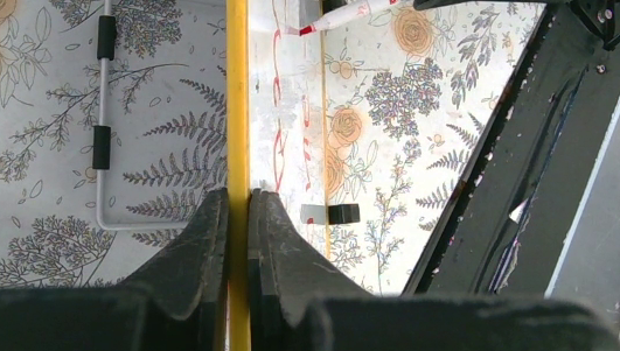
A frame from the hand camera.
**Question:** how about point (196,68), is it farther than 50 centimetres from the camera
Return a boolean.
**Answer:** false

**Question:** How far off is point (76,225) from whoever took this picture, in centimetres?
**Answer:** 28.4

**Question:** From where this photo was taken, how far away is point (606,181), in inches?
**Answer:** 21.1

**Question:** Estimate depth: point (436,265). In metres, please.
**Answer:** 0.425

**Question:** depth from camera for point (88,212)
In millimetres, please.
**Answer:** 287

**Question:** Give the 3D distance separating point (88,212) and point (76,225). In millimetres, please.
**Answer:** 10

